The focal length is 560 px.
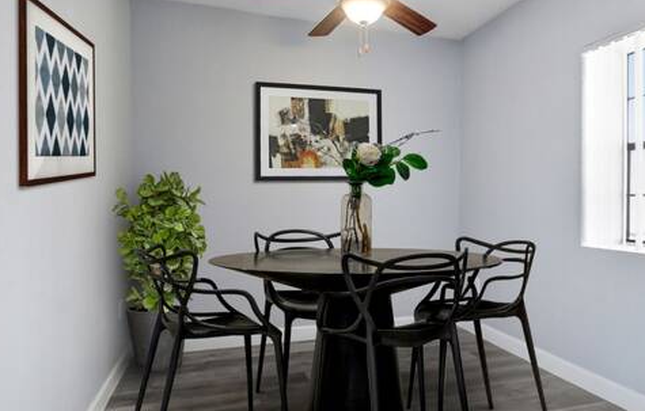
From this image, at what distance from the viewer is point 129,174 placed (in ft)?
13.0

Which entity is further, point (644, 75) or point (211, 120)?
point (211, 120)

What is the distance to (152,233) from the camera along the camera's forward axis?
3423 millimetres

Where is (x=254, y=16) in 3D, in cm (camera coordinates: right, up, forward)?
(-51, 143, 429)

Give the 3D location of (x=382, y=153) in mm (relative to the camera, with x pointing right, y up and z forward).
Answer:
(303, 261, 2813)

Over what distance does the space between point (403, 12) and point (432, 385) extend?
2.13 m

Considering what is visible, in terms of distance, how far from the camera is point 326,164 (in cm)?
446

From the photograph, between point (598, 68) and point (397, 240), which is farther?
point (397, 240)

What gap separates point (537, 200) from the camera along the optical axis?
145 inches

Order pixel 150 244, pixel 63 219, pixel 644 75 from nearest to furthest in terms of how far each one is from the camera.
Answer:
pixel 63 219 → pixel 644 75 → pixel 150 244

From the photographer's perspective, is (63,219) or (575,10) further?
(575,10)

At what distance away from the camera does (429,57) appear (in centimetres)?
470

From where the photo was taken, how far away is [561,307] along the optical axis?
11.2 ft

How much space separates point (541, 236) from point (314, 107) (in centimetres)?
196

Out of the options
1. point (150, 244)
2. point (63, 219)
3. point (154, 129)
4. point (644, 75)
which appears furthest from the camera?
point (154, 129)

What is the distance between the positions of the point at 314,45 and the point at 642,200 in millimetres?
2654

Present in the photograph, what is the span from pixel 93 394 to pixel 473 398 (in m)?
1.97

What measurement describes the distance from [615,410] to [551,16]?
238cm

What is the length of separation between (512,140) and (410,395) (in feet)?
6.60

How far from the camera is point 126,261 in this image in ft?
11.3

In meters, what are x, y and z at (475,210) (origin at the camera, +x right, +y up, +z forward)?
(1.26, -0.04, 4.52)

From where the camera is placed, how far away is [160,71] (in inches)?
163

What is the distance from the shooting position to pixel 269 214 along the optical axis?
4347mm
